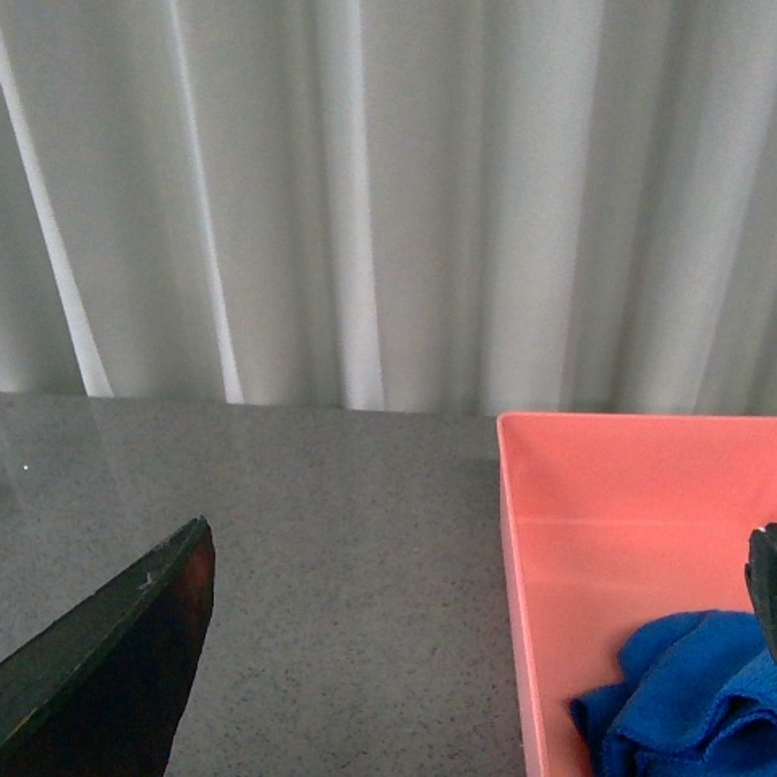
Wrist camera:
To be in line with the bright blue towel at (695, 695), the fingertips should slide 13.8 centimetres to the right.
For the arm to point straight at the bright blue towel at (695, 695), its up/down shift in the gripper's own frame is 23.7 centimetres down.
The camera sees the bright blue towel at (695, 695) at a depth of 33.9 centimetres.
